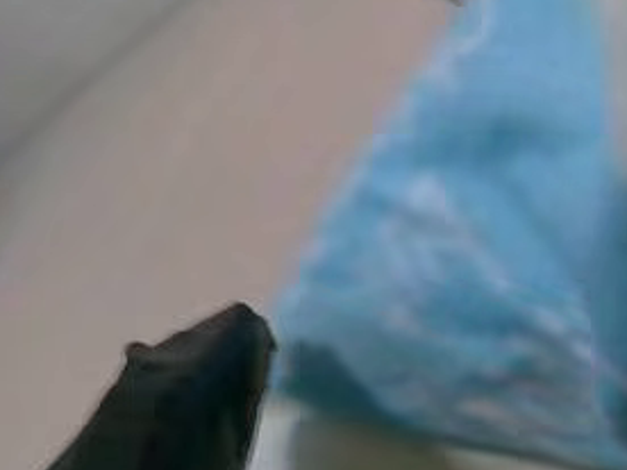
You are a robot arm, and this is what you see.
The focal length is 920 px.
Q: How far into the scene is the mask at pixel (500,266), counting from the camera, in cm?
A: It's about 8.8 centimeters away.
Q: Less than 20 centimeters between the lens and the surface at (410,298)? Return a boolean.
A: True
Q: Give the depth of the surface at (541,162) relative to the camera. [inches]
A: About 3.2 inches.
